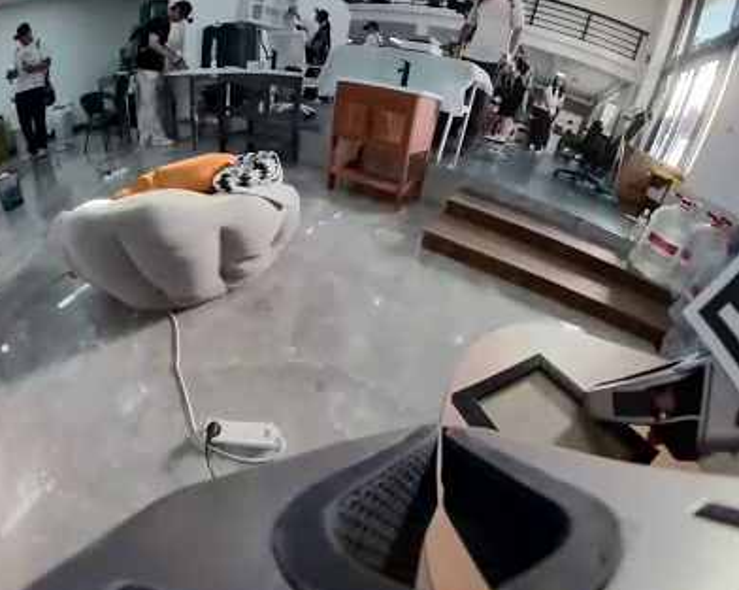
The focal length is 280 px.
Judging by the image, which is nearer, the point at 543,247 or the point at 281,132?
the point at 543,247

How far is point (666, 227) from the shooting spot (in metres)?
1.088

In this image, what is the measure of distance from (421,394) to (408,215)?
53.45 inches

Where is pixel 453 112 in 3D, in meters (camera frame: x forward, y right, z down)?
(1.721, 0.535, -1.294)

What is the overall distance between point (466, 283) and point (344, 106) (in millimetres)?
1400

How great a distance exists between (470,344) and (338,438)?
1.949ft

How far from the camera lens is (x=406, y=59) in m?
1.697

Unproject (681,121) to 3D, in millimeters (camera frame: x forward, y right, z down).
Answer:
(2161, 4385, -2623)

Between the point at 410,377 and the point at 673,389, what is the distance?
81.8 centimetres

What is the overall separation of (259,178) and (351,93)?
1200 mm

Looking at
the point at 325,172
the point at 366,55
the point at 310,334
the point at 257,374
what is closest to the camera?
the point at 257,374

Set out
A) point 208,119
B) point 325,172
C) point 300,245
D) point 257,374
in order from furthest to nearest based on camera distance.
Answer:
point 208,119 → point 325,172 → point 300,245 → point 257,374

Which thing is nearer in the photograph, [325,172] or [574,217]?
[574,217]

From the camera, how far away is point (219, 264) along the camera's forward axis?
0.989 metres

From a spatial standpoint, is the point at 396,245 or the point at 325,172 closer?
the point at 396,245

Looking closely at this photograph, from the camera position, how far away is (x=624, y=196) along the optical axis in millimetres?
2366

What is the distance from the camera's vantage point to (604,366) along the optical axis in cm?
36.3

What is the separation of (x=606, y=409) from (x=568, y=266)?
5.216 ft

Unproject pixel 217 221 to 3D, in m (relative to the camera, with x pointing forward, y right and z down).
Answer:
(0.828, -0.459, -0.213)

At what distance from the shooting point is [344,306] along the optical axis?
3.752ft

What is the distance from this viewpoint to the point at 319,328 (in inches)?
40.96

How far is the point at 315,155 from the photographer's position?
253.3 cm

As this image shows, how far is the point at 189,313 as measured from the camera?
103.5 centimetres
